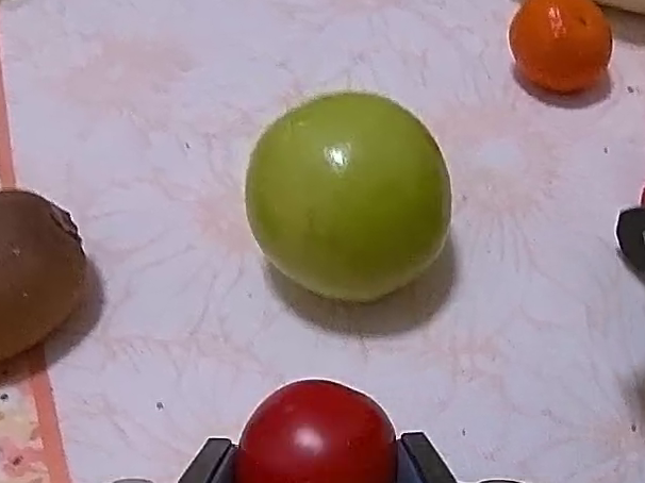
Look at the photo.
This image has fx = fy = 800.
Question: Is the green apple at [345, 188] too big across to fit between gripper fingers set to 7.6 centimeters? Format: JSON
Answer: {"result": false}

Question: Please state how far the small red tomato at [316, 452] has to travel left/right, up/down and forward/back, in directions relative to the camera, to get to the green apple at [345, 188]. Answer in cm. Use signs: + is right and up and forward. Format: JSON
Answer: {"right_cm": 0.7, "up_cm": 5.3, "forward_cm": 5.5}

